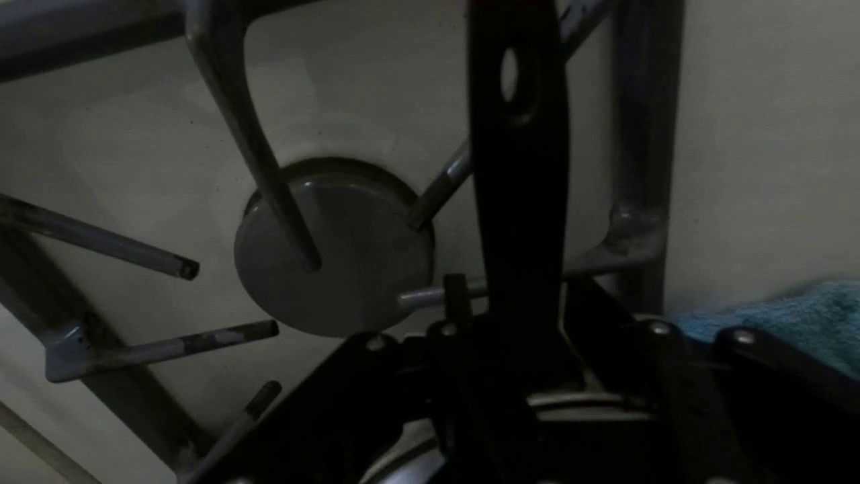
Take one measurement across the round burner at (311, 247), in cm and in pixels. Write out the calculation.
Real size ≈ 8.1 cm
Edges: (234, 247), (433, 247)
Size in pixels = 433 - 234 = 199 px
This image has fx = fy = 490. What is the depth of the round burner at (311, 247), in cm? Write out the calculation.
Depth = focal length × real size / size in pixels = 490 × 8.1 / 199 = 19.9 cm
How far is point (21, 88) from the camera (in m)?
0.18
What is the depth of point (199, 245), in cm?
22.0
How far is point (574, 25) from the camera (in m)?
0.14
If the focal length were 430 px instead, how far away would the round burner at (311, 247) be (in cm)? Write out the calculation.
Depth = focal length × real size / size in pixels = 430 × 8.1 / 199 = 17.5 cm
